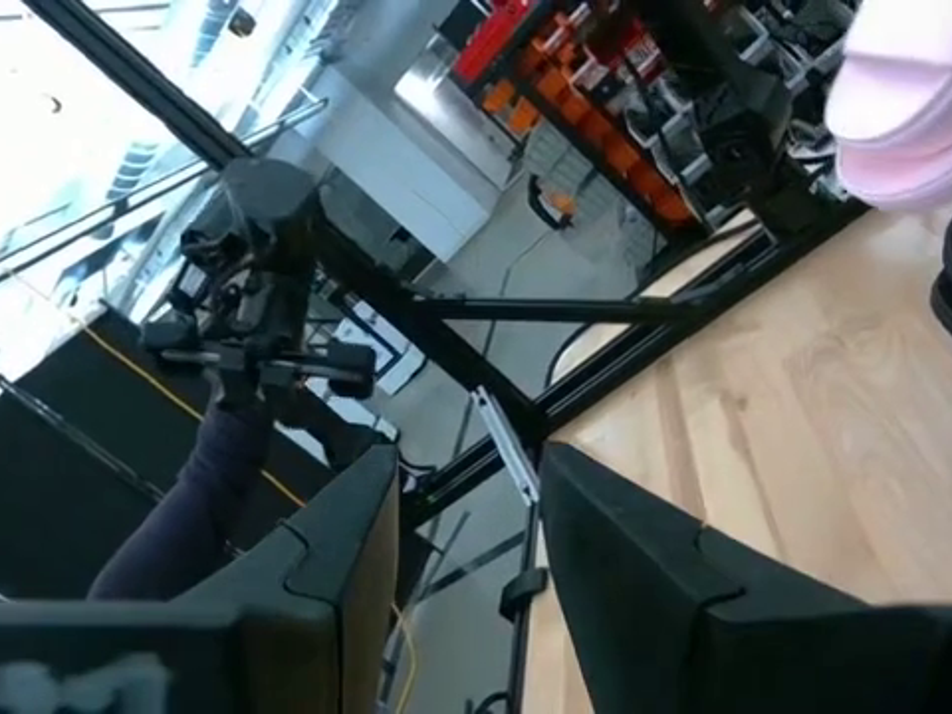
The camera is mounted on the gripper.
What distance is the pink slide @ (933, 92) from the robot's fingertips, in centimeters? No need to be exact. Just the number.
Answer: 25
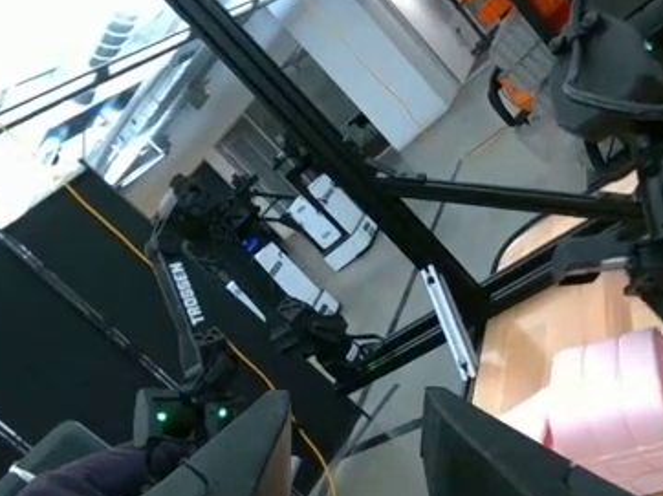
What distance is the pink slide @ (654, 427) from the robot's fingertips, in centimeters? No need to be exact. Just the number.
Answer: 32
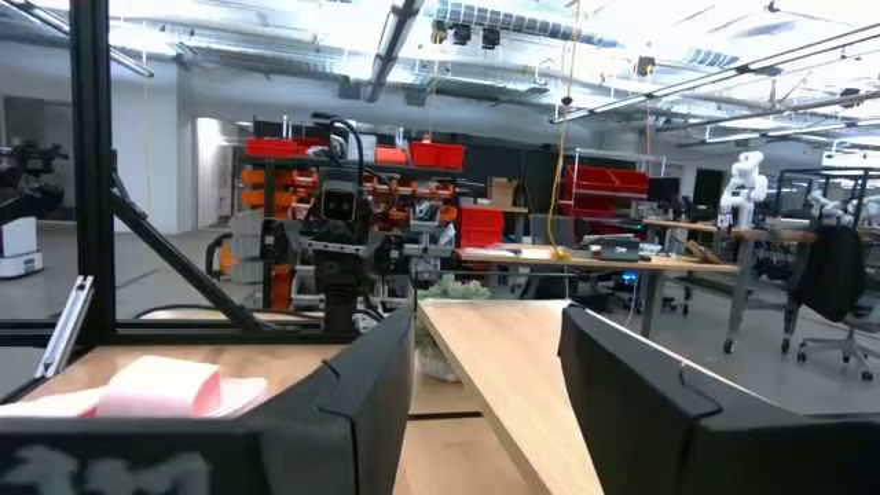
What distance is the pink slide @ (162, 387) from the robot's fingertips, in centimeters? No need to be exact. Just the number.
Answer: 38
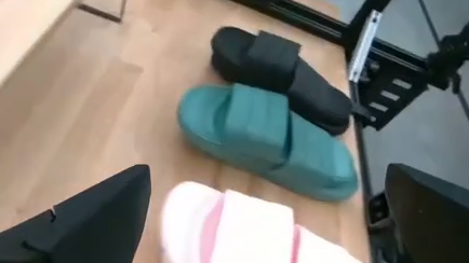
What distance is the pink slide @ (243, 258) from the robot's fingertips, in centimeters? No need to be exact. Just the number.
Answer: 23
